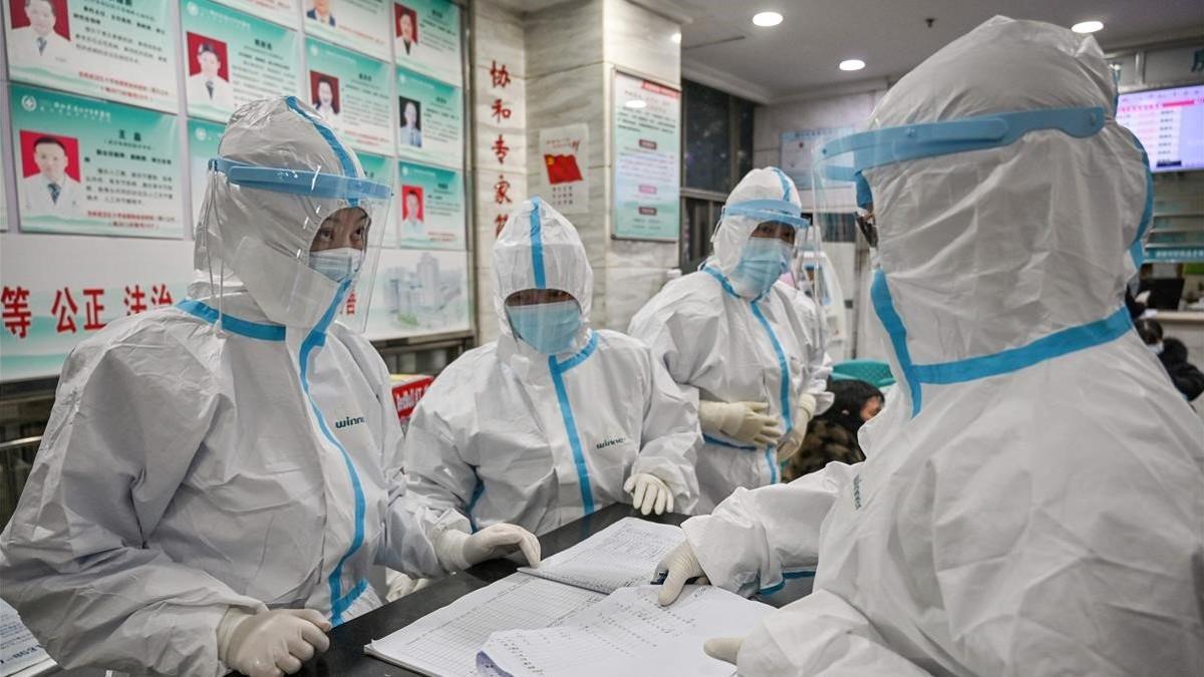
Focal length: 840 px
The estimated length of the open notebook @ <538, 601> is 43 cm.
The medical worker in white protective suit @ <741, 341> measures 48 cm across.
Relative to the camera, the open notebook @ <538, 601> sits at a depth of 109 cm.
